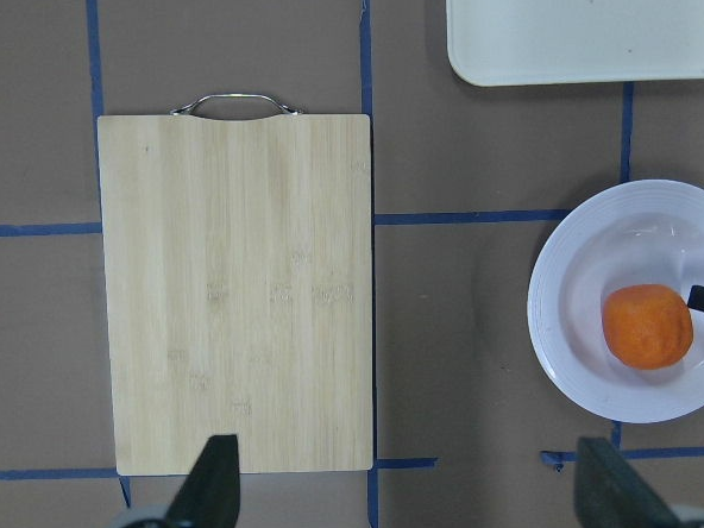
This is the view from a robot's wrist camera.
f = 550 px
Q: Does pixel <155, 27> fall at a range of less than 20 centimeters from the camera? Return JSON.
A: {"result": false}
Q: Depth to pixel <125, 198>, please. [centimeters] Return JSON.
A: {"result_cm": 50.5}
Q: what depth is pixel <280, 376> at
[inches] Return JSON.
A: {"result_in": 20.6}
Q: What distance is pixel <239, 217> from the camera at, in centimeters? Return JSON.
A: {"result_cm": 50.8}
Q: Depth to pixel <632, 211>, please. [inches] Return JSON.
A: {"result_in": 19.3}
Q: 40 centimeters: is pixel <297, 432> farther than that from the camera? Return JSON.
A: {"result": true}
